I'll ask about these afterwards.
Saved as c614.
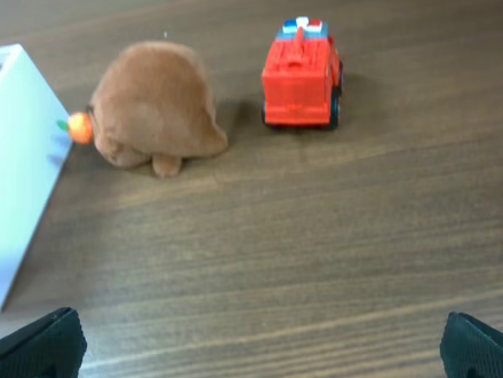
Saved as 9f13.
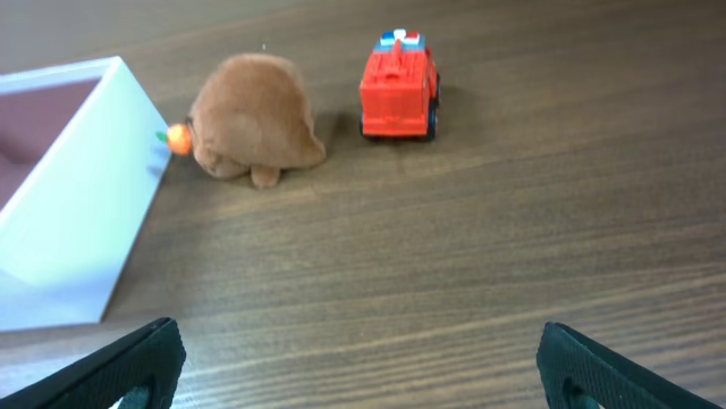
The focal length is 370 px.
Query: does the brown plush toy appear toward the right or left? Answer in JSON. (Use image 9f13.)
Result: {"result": "left"}
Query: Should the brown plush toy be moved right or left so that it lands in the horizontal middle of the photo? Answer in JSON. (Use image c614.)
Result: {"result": "right"}
